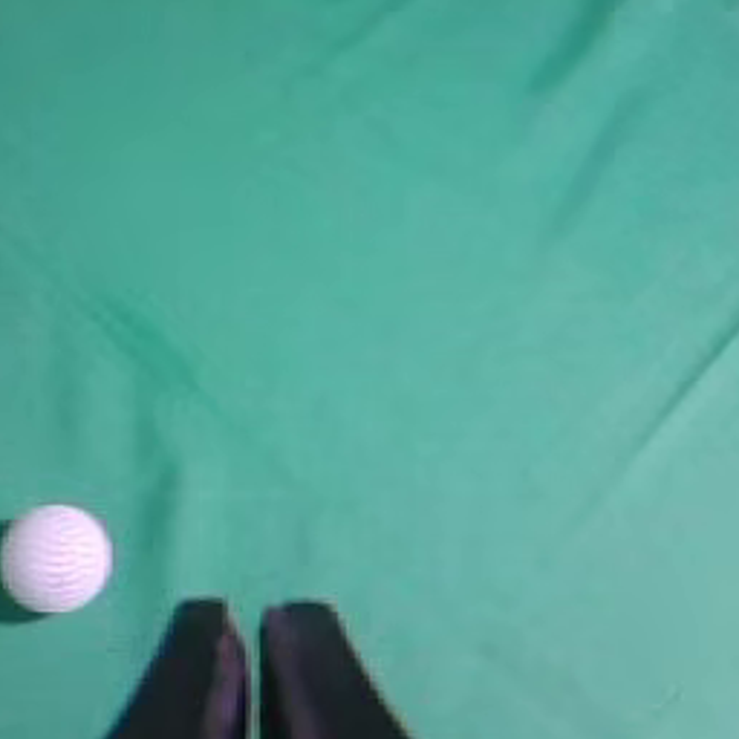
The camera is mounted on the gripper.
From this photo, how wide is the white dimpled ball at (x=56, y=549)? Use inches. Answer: 1.6
